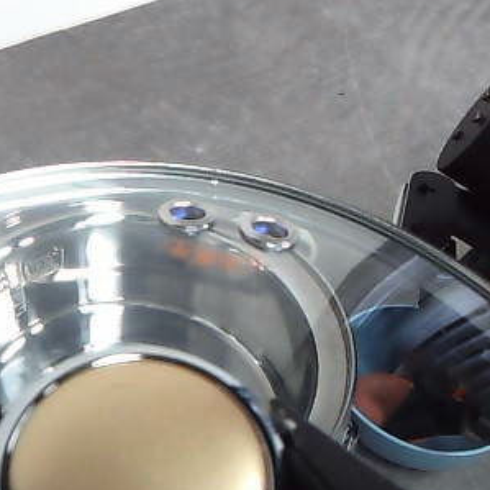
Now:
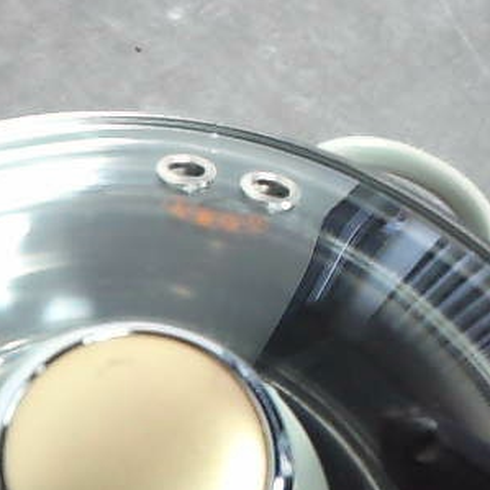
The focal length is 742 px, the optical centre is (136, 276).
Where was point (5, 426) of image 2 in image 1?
moved
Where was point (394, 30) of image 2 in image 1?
[339, 163]
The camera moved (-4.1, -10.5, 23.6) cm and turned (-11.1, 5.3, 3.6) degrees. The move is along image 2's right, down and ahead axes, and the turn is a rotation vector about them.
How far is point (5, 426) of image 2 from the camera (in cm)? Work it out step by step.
Match in image 1: it moved, so can't triangulate
Depth by eye: about 11.5 cm
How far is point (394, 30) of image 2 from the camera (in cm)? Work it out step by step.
Match in image 1: (339, 163)
Lens distortion: small
With the camera's turn undone = (339, 163) rotated by (11.1, -5.3, -3.6) degrees = (263, 2)
Parallax in x = 263 - 394 = -131 px
Pixels from centre = 263 - 136 = 127 px
Depth = (focal length * move right - pixels from centre * move ahead) / parallax = (742 * (-4.1) - 127 * 23.6) / (-131) = (-3042.2 - 2997.2) / (-131) = -6039.4 / (-131) = 46.1 cm
